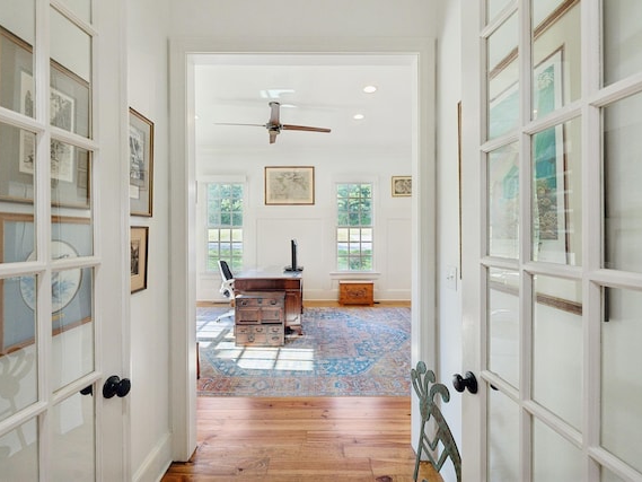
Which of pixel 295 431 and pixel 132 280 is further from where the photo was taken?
pixel 295 431

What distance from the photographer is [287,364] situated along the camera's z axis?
3.43m

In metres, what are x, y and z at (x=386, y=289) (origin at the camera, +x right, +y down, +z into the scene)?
(1.30, 0.97, 6.59)

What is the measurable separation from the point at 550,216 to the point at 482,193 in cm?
24

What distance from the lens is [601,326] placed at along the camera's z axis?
63 cm

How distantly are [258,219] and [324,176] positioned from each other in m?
1.54

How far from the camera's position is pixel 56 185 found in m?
0.86

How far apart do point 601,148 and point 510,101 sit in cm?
36

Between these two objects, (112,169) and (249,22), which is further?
(249,22)

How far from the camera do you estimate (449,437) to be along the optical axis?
1.17m

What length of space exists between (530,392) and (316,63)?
198 cm

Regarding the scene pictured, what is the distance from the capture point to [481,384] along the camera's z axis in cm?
100

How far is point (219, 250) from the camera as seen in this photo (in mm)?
6546

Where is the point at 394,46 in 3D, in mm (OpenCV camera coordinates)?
(423, -1120, 1912)

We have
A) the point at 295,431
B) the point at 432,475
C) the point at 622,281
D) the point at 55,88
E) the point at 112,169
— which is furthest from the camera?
the point at 295,431

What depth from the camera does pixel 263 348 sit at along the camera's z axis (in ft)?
12.9

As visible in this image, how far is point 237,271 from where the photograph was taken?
6575 mm

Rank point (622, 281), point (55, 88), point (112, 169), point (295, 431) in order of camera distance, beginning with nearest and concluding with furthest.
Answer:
1. point (622, 281)
2. point (55, 88)
3. point (112, 169)
4. point (295, 431)

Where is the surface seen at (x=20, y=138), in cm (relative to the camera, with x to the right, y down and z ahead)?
(-68, -23, 75)

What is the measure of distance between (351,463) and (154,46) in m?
2.55

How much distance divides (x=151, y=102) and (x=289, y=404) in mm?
2271

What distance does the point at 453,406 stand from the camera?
68.3 inches

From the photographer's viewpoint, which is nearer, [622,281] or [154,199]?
[622,281]
